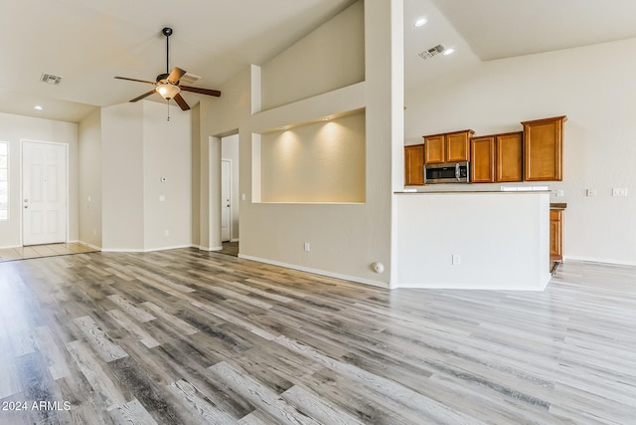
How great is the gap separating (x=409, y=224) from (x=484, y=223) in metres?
0.85

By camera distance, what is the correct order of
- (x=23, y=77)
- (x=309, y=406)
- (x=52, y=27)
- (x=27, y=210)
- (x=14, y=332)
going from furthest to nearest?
(x=27, y=210)
(x=23, y=77)
(x=52, y=27)
(x=14, y=332)
(x=309, y=406)

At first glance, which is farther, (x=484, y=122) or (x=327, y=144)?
(x=484, y=122)

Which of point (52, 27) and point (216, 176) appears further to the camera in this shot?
point (216, 176)

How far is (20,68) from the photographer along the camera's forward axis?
4.79 m

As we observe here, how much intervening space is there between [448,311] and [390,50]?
3.03 metres

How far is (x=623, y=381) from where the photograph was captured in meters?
1.83

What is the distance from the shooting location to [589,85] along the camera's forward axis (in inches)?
206

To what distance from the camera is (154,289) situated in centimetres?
379

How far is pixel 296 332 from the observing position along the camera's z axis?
2518 mm

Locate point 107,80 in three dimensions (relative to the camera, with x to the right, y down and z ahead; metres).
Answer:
(-3.70, -2.33, 5.41)

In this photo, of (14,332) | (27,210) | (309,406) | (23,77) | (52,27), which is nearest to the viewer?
(309,406)

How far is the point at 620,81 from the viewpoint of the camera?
5031 mm

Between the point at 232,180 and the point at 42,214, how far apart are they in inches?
181

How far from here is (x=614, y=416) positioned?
1538 mm

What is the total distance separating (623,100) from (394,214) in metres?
4.60

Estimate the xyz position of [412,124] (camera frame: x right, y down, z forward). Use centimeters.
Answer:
(218, -201, 707)

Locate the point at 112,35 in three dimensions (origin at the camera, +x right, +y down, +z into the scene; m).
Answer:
(-2.81, -2.42, 4.22)

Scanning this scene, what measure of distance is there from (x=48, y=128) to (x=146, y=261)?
5.05 metres

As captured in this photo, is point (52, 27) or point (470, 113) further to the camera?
point (470, 113)

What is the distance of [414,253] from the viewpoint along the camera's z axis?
153 inches

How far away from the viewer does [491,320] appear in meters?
2.74

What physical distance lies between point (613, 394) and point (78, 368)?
320 centimetres
